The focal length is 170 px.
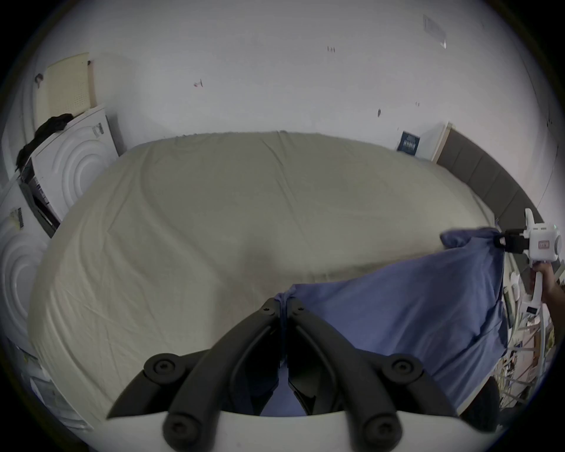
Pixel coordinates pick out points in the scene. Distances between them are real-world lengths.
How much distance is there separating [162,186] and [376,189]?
59.8cm

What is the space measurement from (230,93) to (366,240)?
868 mm

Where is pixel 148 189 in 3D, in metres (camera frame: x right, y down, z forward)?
(-0.368, -0.101, 0.357)

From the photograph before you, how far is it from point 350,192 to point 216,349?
1.384 feet

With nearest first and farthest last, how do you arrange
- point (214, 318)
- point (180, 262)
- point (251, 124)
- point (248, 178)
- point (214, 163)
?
point (214, 318), point (180, 262), point (248, 178), point (214, 163), point (251, 124)

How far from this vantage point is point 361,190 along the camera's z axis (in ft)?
1.352

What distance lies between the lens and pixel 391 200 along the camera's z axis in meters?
0.399

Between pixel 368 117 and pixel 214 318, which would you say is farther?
pixel 368 117

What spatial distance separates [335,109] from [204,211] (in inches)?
32.87

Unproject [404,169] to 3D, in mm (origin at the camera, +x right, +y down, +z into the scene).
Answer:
(526, -247, 573)

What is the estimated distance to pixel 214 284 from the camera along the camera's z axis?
0.224 m

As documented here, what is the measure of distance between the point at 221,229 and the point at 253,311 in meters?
0.155

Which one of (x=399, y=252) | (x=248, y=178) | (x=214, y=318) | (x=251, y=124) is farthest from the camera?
(x=251, y=124)

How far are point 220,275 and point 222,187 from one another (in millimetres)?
222

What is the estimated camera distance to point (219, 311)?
0.199m

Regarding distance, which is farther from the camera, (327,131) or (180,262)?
(327,131)

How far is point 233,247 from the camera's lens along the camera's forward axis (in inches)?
10.59

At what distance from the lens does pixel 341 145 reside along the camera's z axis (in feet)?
2.159

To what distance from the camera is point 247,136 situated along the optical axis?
2.124 ft

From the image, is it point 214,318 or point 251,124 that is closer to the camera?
point 214,318

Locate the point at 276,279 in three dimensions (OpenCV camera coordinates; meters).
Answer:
(-0.009, 0.078, 0.238)

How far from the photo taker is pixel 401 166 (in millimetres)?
593

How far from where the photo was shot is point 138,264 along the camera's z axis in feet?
0.728
